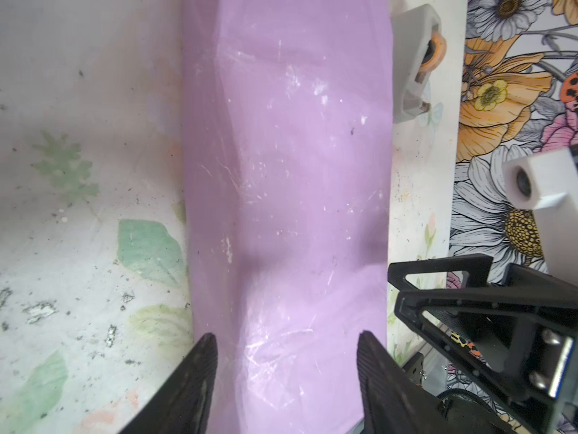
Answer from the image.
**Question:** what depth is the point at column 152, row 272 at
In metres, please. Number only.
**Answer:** 0.158

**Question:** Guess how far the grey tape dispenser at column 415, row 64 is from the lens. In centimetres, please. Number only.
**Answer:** 28.9

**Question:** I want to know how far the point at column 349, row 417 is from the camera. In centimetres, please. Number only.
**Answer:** 17.7

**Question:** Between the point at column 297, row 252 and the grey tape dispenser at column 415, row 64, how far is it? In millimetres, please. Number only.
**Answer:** 291

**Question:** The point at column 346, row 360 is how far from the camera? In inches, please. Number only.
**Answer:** 6.5

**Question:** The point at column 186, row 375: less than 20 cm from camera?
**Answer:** Yes

